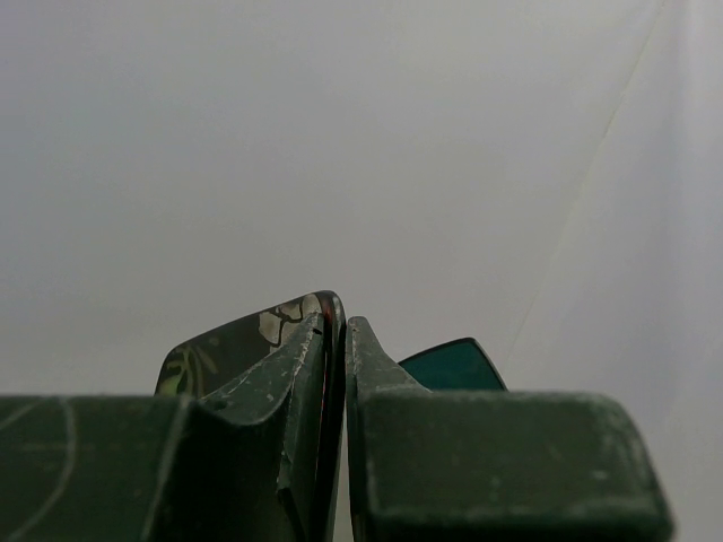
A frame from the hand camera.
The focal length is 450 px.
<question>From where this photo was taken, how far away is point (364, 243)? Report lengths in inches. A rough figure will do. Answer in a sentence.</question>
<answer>Looking through the camera, point (364, 243) is about 20 in away.</answer>
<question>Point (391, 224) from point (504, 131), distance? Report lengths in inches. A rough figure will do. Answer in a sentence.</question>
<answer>The estimated distance from point (504, 131) to point (391, 224) is 7 in.</answer>
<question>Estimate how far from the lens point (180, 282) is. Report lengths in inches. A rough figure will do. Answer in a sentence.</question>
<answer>The estimated depth of point (180, 282) from the camera is 17 in.</answer>
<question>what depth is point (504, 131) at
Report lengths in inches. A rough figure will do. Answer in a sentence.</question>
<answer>The estimated depth of point (504, 131) from the camera is 22 in.</answer>
